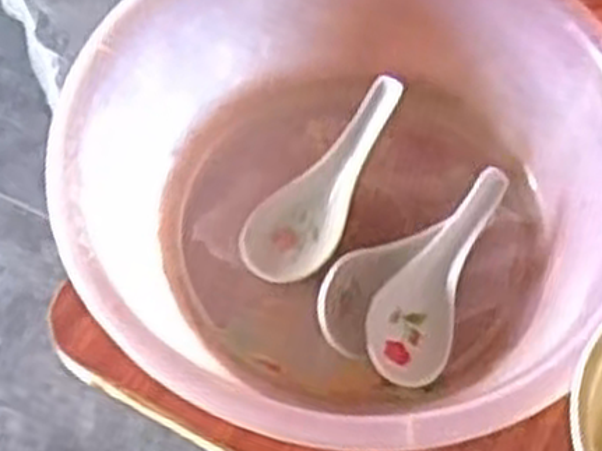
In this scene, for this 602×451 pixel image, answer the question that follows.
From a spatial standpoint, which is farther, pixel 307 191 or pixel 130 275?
pixel 307 191

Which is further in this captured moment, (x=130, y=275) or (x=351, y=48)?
(x=351, y=48)

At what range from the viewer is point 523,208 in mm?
591

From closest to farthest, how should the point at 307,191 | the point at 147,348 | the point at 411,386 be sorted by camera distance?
the point at 147,348 < the point at 411,386 < the point at 307,191

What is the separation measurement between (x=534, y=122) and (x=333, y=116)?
11.1 cm

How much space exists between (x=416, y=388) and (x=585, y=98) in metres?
0.169

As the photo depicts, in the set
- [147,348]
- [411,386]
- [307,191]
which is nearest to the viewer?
[147,348]

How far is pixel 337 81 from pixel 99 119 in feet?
0.511

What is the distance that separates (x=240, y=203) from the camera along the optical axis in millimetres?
587

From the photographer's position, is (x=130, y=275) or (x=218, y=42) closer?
(x=130, y=275)

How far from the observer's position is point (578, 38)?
1.789 ft

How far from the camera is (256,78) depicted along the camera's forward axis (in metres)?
0.618

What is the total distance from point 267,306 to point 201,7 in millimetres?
160

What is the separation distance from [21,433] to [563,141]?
0.653 meters

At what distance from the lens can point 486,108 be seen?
1.983 feet

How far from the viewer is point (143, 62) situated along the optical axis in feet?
1.814

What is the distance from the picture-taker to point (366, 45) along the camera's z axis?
2.019 ft

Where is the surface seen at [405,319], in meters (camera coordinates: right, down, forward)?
(0.052, 0.047, 0.548)

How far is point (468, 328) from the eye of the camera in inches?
22.02

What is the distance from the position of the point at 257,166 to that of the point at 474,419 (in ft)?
0.687

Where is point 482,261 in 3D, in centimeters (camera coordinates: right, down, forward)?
(9.7, 1.9, 57.9)

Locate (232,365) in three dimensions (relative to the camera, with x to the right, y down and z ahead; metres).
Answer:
(-0.034, 0.069, 0.549)

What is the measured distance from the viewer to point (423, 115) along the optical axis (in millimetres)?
617
